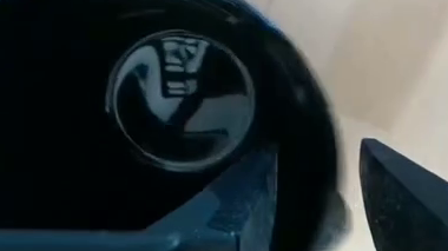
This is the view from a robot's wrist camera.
the depth at the black mug at [41, 94]? Reply in plain English. Roughly 0.141 m.
Relative to where the hand is now, is the black mug at [41, 94] left or right? Reply in plain English. Left, that's it.
